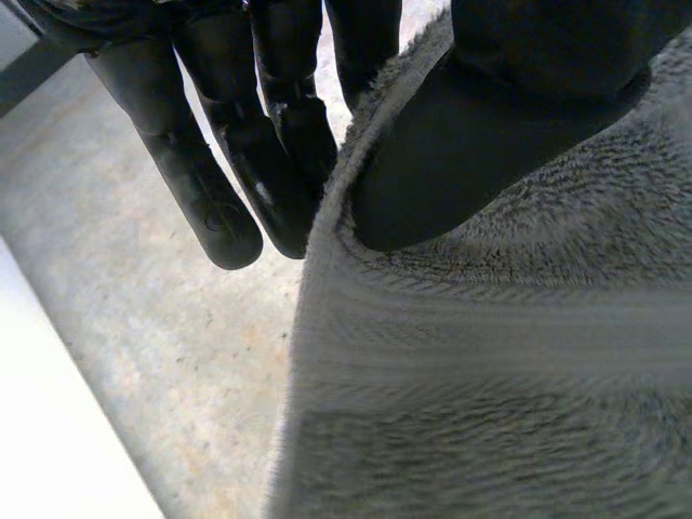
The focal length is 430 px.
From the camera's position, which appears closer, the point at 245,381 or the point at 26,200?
the point at 245,381

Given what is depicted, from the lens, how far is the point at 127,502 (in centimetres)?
61.6

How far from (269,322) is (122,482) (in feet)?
1.063

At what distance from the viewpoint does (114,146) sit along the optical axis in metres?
0.865

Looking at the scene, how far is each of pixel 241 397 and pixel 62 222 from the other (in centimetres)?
54.7

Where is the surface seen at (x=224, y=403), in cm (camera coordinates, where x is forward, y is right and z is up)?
(65.7, -19.1, -21.9)

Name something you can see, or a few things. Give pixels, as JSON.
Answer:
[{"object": "grey towel", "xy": [518, 357]}]

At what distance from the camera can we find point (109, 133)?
87.8 centimetres

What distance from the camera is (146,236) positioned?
783 mm

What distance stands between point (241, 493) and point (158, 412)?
0.193m

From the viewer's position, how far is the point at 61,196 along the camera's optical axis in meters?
0.875

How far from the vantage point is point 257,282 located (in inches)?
27.38

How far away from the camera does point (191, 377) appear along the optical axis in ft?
2.246

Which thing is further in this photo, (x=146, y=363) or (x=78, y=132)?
(x=78, y=132)

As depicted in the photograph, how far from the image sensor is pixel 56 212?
0.865 metres

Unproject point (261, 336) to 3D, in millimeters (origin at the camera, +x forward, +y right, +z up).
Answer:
(667, -135, -116)

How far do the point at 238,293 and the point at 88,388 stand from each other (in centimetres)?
31.4

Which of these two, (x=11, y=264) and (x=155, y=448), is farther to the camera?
(x=11, y=264)
